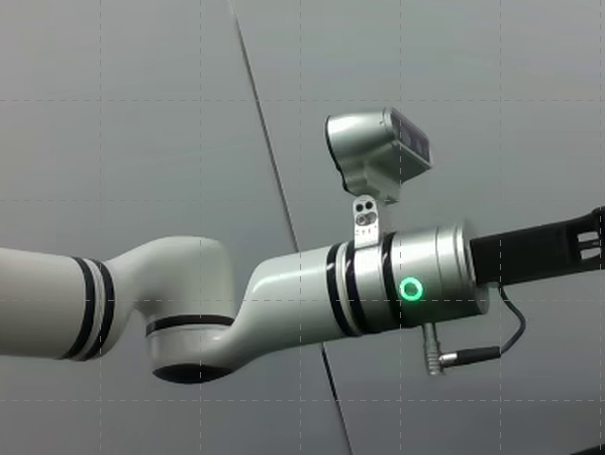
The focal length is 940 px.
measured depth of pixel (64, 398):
77.8 cm
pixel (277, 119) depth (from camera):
78.5 cm
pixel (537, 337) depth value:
82.8 cm
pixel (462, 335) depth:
81.9 cm
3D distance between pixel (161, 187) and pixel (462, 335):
28.8 cm
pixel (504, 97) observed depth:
81.3 cm
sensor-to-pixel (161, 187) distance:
77.6 cm
